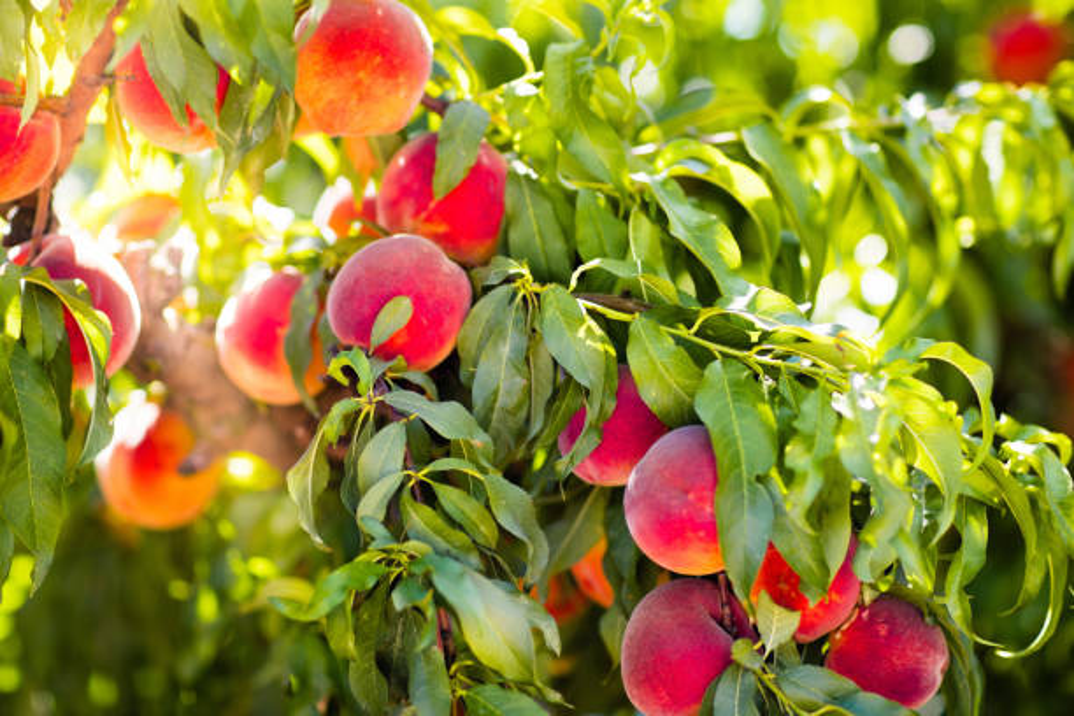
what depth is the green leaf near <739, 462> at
Somewhere near 32.9 in.
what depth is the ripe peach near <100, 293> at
Somewhere near 38.7 in.
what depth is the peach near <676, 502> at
Somewhere near 34.4 in.
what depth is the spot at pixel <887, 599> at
Somewhere near 37.4 in.
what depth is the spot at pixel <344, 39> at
Somewhere near 38.8 in.
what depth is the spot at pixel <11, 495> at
Somewhere near 34.1 in.
